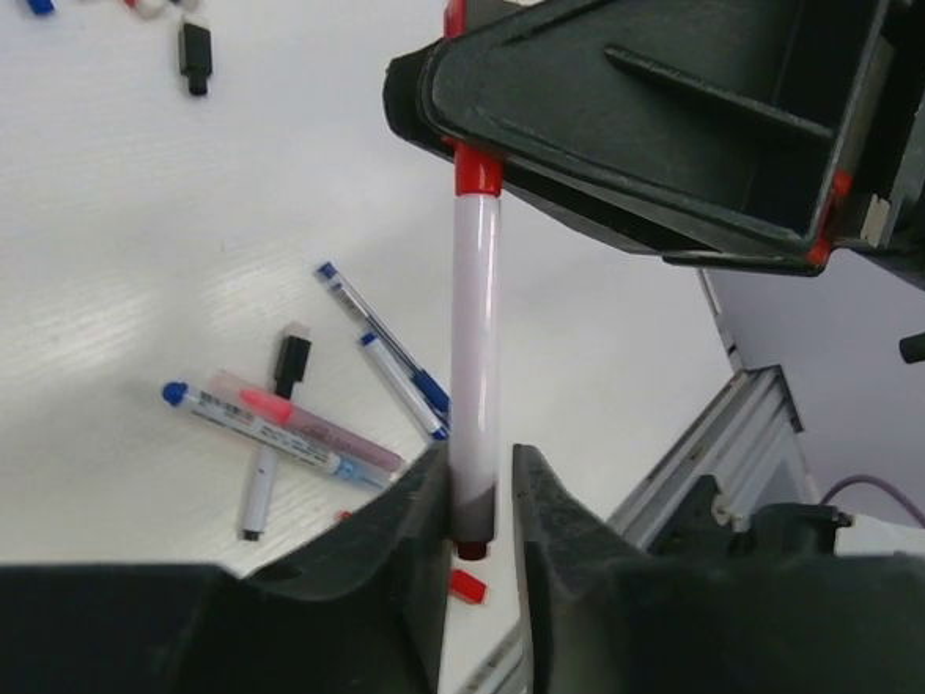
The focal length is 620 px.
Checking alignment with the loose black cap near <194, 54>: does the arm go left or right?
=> left
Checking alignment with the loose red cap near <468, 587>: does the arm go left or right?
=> left
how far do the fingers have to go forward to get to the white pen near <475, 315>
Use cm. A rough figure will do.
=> approx. 1 cm
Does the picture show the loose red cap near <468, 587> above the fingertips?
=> no
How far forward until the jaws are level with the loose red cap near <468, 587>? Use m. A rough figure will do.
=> approx. 0.06 m
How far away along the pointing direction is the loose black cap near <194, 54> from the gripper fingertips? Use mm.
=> approx. 236 mm
